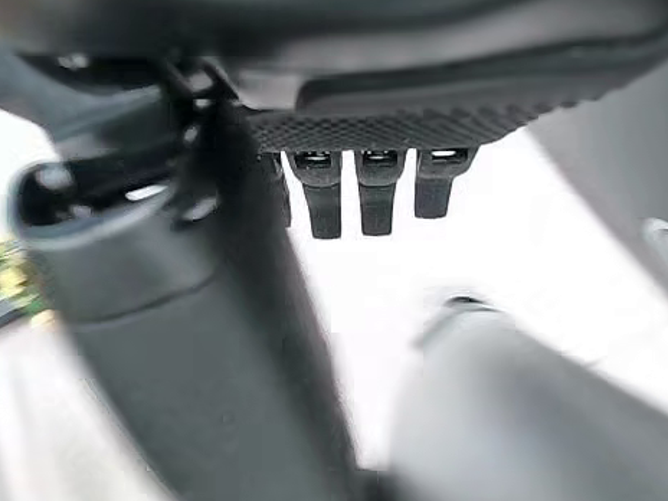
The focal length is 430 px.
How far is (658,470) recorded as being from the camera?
0.108 meters

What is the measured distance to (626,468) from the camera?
0.112 metres

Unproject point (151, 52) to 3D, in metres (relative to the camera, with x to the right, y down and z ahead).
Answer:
(-0.022, -0.024, 0.054)

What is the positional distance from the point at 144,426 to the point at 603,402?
0.466 ft

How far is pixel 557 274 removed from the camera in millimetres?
523

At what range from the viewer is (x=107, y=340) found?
0.062 m

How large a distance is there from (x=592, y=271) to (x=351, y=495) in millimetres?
510

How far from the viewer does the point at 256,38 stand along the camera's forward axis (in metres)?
0.052

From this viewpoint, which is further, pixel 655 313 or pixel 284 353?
pixel 655 313

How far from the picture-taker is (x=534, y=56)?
0.054 m

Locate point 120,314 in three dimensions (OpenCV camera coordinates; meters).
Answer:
(-0.030, 0.009, 0.060)

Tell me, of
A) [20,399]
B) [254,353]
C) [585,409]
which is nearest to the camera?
[254,353]

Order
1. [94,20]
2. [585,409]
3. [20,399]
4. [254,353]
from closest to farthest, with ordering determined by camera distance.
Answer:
[94,20], [254,353], [585,409], [20,399]

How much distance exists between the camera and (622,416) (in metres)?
0.129

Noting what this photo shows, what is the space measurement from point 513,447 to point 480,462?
0.013 meters

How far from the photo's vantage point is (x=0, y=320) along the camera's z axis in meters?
0.692

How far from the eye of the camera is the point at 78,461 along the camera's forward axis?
2.131 feet

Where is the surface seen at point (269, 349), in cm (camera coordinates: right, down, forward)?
(-1.1, 1.7, 7.2)

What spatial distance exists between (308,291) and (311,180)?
58mm

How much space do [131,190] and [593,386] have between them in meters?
0.164

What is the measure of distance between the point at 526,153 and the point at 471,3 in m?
0.555

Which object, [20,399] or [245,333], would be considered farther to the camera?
[20,399]
